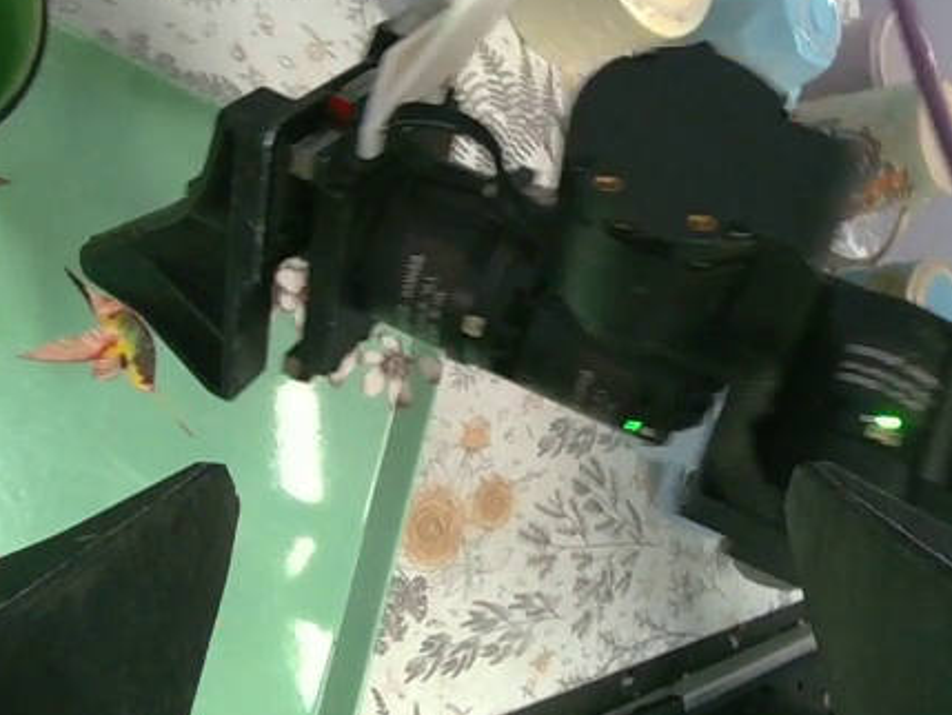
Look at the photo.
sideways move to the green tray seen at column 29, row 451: 19.0 centimetres left
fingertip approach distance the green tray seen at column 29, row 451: 12.2 centimetres
